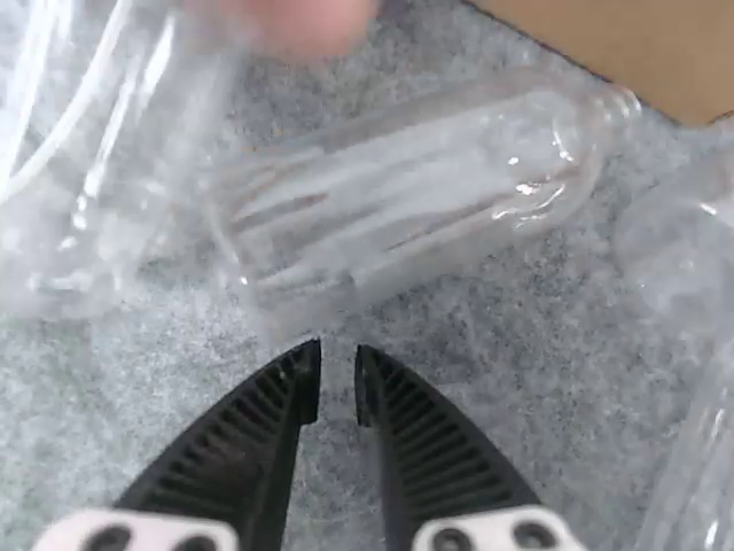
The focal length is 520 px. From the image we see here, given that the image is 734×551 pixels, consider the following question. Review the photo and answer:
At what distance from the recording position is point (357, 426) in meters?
0.139

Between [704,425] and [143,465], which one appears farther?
[704,425]

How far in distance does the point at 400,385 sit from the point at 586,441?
0.229 ft

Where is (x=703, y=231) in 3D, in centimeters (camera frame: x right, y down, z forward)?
(10.2, -1.4, 16.3)

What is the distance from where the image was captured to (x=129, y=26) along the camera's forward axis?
137 mm

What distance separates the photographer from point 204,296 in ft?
0.443

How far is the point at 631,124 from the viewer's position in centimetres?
16.2

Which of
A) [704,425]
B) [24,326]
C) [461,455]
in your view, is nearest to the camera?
[461,455]

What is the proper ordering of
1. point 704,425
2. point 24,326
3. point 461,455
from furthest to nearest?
1. point 704,425
2. point 24,326
3. point 461,455

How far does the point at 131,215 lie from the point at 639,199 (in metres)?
0.146

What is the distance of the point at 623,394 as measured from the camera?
0.154m

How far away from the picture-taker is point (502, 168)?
15.2cm

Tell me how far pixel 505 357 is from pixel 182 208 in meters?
0.097

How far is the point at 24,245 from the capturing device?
0.128m

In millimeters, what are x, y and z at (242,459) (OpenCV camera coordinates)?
(-23, 32, 90)

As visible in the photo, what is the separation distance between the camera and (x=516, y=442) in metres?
0.147

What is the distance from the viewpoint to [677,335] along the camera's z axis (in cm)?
15.8

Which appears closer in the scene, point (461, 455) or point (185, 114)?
point (461, 455)

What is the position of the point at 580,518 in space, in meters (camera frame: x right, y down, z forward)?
(0.058, 0.069, 0.148)

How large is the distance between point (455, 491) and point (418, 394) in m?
0.027

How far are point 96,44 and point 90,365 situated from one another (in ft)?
0.274
